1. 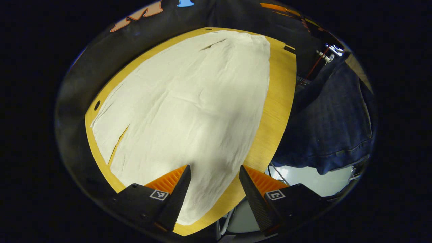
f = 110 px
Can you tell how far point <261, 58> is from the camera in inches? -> 10.0
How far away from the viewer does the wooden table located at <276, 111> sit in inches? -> 7.1
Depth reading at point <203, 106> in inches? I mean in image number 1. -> 7.8
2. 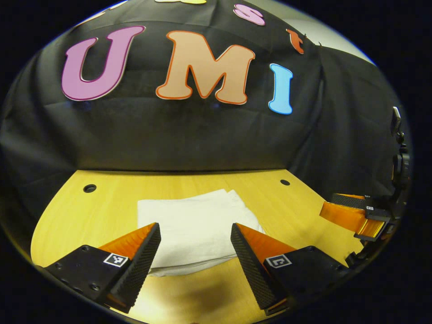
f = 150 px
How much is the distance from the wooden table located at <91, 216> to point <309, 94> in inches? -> 41.0
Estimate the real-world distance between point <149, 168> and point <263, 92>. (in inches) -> 22.1
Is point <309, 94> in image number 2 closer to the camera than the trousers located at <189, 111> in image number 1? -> no
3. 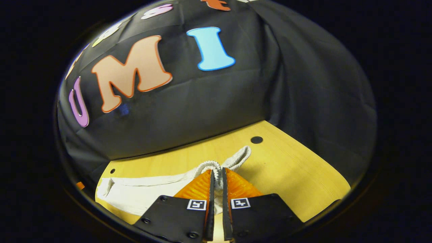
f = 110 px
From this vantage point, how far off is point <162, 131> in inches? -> 17.6
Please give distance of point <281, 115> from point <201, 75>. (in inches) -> 20.0
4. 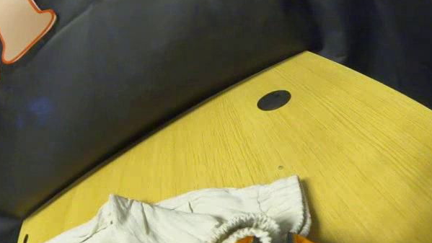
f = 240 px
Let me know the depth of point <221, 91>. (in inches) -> 18.7
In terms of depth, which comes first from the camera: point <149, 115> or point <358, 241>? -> point <358, 241>
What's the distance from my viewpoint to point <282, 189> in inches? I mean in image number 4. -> 7.3
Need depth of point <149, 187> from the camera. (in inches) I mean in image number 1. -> 3.0
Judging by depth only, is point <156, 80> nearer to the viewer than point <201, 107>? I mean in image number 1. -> no
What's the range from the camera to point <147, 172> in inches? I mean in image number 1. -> 6.0
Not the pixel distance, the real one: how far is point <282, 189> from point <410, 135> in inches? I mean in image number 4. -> 5.9
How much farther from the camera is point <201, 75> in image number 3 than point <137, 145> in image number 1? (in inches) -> 8.7
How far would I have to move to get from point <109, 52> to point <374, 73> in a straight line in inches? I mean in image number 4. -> 23.6
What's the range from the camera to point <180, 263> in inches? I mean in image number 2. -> 8.4
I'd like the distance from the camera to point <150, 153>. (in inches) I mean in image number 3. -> 19.8
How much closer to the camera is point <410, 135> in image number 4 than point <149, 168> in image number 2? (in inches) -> 13.0
